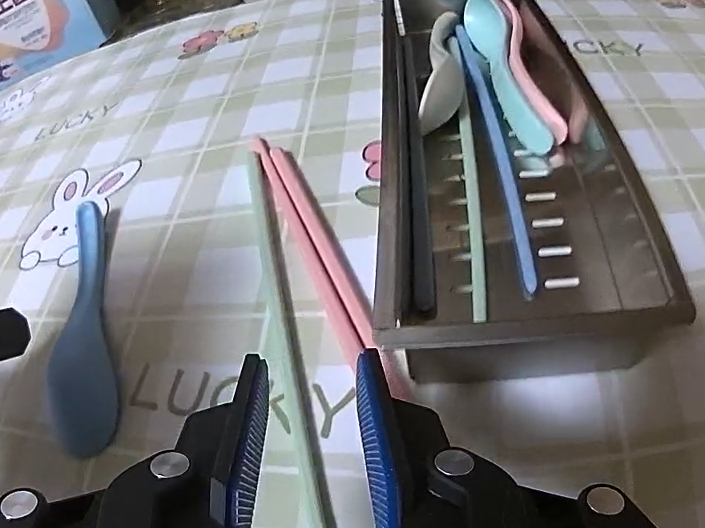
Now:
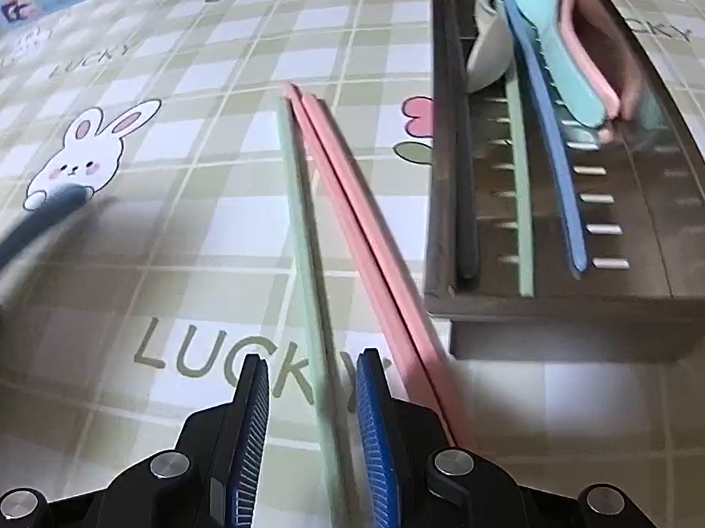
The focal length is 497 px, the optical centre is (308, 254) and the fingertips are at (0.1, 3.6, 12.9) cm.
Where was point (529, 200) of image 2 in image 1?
[481, 229]
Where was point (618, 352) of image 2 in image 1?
[571, 365]
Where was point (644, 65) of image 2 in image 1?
[585, 90]
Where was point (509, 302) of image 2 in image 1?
[464, 328]
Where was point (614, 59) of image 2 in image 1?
[563, 85]
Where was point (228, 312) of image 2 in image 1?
[210, 355]
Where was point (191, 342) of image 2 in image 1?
[180, 384]
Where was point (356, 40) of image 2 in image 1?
[319, 90]
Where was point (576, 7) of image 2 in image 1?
[525, 38]
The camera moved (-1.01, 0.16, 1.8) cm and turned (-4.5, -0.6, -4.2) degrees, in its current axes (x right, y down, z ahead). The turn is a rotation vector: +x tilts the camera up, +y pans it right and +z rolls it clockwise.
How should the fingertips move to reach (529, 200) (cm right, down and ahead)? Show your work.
Same point in image 1: (481, 229)
Lens distortion: too large to triangulate
Estimated depth: about 17.9 cm
Right of the camera: about 8.6 cm
Down from the camera: about -2.1 cm
From the fingertips = (right, down, depth) - fingertips = (8.6, -2.1, 17.9) - (0.1, 3.6, 12.9) = (8.5, -5.7, 5.0) cm
Would closing now pinch that exact spot? no
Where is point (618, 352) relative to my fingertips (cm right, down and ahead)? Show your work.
Same point in image 1: (571, 365)
Lens distortion: too large to triangulate
Estimated depth: about 12.8 cm
Right of the camera: about 9.5 cm
Down from the camera: about 3.0 cm
From the fingertips = (right, down, depth) - fingertips = (9.5, 3.0, 12.8) - (0.1, 3.6, 12.9) = (9.4, -0.6, -0.1) cm
Would closing now pinch that exact spot? no
